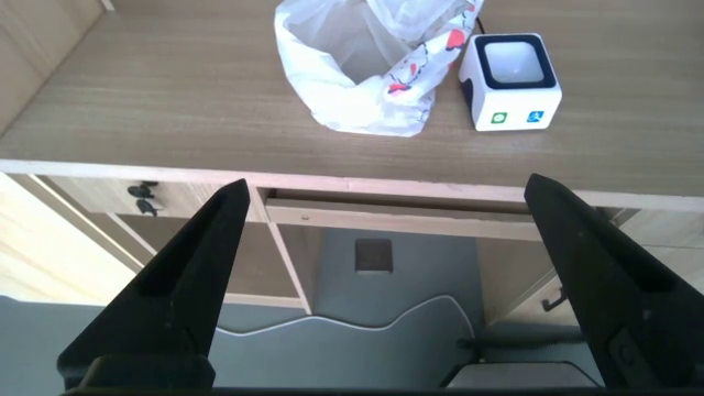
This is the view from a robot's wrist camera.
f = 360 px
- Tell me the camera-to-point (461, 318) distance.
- 40 inches.
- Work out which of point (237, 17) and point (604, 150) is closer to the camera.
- Point (604, 150).
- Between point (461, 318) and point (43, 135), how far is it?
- 39 inches.
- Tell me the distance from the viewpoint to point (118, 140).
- 17 inches.
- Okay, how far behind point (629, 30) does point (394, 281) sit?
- 20 inches.
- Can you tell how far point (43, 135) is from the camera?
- 18 inches.
